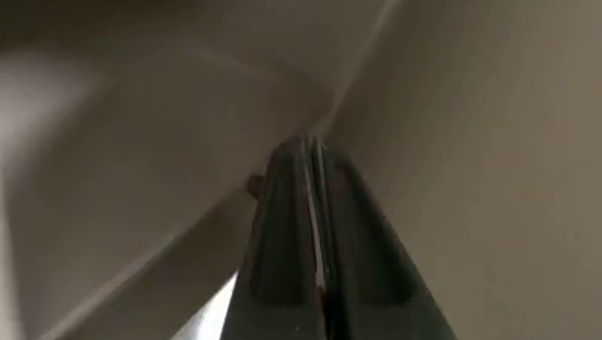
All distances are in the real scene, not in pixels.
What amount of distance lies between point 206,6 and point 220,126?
7.35 inches

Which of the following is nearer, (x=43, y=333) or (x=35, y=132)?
(x=43, y=333)

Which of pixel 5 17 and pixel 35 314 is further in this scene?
pixel 5 17

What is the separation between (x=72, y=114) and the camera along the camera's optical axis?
1.284 ft

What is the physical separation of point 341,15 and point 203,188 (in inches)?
8.68

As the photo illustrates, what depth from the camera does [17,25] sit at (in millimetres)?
445

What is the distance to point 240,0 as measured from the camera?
53.2cm

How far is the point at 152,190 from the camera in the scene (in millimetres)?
369

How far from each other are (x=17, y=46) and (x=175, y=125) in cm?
16.0

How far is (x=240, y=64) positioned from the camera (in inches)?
20.63

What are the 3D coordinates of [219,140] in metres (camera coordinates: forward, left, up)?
(0.432, 0.073, 0.026)

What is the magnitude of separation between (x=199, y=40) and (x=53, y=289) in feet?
1.057

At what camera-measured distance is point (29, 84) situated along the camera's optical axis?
1.310 feet

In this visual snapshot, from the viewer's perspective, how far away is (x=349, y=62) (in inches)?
19.60

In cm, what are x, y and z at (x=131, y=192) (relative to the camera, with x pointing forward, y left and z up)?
(36.1, 12.7, -1.6)

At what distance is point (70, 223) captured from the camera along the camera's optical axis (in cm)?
32.4

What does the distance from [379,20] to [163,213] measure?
265mm

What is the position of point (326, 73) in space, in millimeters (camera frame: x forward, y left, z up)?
(519, -26, 101)

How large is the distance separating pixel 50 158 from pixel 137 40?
186mm

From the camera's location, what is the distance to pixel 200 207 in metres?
0.376

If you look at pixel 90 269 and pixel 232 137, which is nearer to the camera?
pixel 90 269
